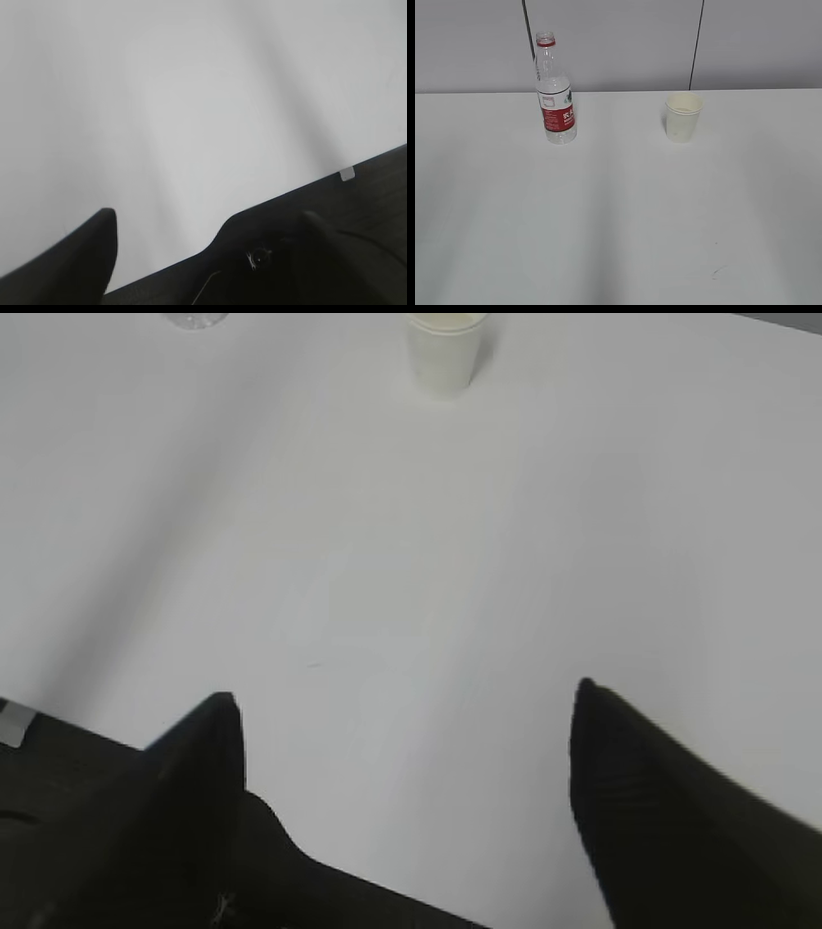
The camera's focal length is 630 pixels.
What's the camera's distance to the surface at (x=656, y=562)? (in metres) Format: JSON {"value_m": 0.509}
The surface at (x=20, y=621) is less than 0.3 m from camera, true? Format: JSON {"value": false}
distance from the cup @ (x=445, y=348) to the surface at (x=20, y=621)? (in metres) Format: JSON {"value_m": 0.401}
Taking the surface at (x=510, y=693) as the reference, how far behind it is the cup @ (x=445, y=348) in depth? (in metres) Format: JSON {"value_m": 0.070}
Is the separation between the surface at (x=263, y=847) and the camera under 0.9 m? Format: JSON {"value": true}
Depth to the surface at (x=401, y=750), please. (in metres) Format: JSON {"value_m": 0.442}
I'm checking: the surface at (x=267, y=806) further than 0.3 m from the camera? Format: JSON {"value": true}
